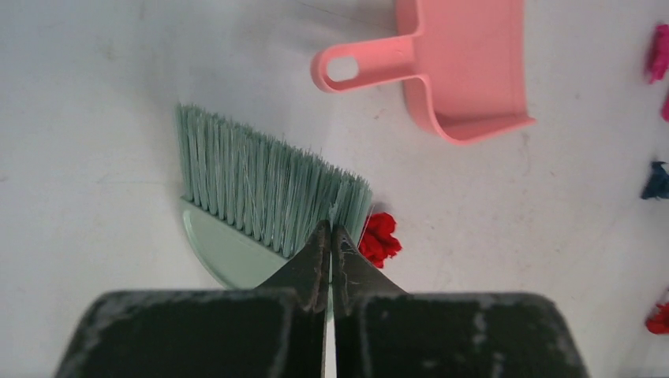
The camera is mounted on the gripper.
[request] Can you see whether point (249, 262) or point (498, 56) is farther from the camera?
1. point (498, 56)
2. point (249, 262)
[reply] 1.
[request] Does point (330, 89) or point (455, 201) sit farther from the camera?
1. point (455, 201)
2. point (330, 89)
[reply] 1.
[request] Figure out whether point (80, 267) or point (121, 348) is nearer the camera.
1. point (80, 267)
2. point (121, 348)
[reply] 2.
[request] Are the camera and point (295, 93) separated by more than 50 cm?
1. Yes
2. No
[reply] 2.
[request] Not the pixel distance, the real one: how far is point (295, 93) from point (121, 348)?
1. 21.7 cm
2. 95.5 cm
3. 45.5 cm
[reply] 1.
